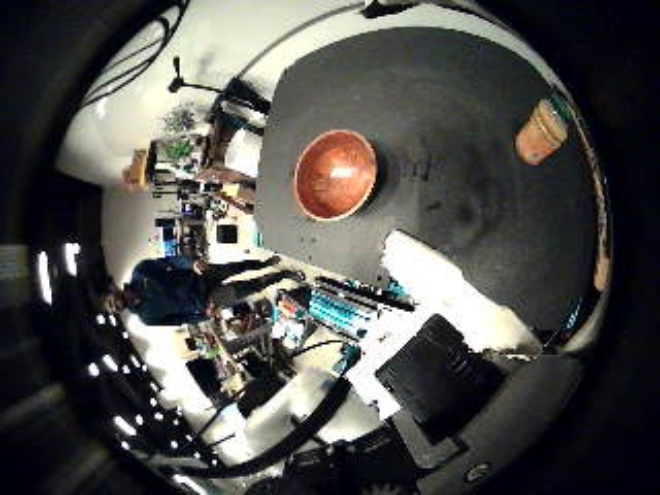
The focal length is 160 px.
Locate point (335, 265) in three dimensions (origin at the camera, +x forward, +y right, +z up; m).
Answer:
(0.413, 0.017, -0.054)

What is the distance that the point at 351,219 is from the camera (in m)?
0.378

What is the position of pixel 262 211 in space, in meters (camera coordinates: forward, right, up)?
(0.578, -0.250, 0.125)

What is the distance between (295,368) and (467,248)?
2749mm

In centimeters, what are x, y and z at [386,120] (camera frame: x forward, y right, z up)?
(30.4, 13.7, 29.2)

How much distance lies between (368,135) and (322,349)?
6.879 feet

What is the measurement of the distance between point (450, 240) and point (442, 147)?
0.190m

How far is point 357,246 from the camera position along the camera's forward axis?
37.4cm

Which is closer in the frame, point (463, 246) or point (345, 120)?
point (463, 246)

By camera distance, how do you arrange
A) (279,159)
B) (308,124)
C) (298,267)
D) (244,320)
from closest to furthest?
1. (308,124)
2. (279,159)
3. (298,267)
4. (244,320)

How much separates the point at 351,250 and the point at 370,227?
0.071 m

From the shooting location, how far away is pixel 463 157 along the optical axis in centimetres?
22.7

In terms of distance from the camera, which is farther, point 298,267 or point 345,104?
point 298,267

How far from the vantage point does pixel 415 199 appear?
0.964 feet

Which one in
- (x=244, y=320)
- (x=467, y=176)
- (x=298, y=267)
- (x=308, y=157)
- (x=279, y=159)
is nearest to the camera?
(x=467, y=176)

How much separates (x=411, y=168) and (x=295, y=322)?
1.408 m

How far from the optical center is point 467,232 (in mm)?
241

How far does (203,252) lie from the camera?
3892 millimetres

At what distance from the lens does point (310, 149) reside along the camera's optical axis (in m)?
0.325

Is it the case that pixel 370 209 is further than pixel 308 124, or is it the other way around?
pixel 308 124

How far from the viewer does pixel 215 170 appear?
1.020 metres

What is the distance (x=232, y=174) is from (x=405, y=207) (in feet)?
4.795

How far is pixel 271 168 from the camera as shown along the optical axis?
1.776 ft
